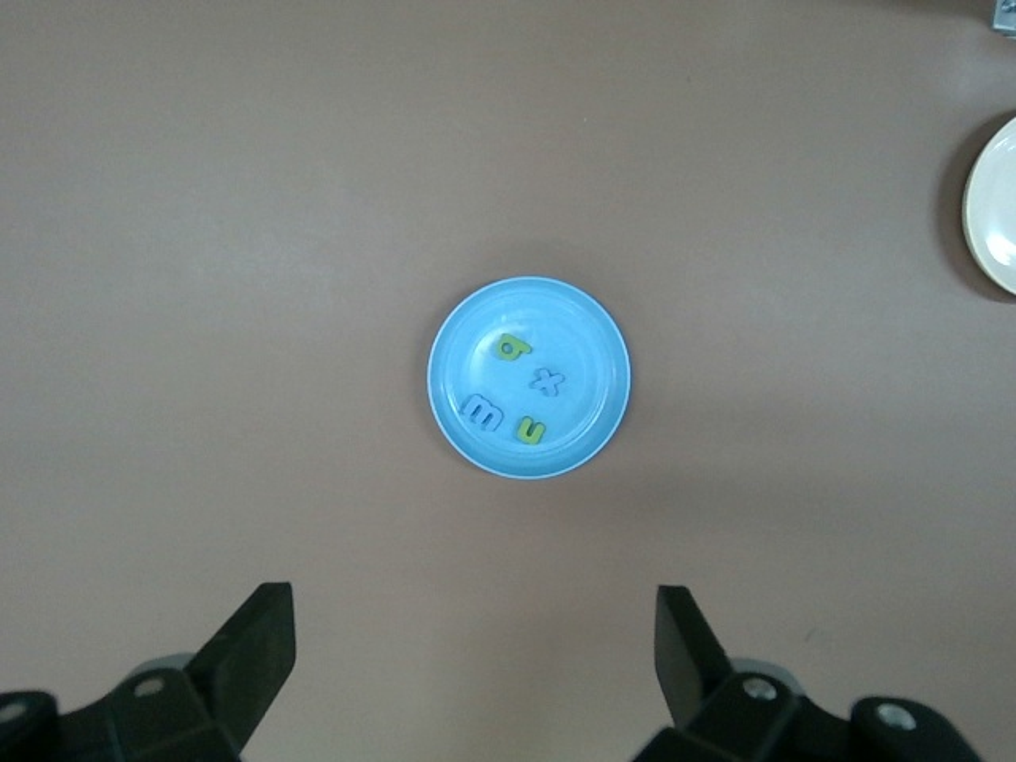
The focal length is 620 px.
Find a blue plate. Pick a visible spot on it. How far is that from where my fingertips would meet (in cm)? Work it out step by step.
Where the fingertips would meet: at (474, 620), depth ≈ 16.4 cm
Blue plate: at (589, 340), depth ≈ 62.0 cm
Forward = object depth - fingertip depth = 62.0 - 16.4 = 45.6 cm
Right of the fingertips ≈ 8.7 cm
Down from the fingertips ≈ -11.0 cm
Total distance = √(forward² + right² + down²) = √(45.6² + 8.7² + (-11.0)²) = 47.7 cm
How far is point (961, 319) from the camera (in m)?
0.647
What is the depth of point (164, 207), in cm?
59.3
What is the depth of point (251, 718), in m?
0.126
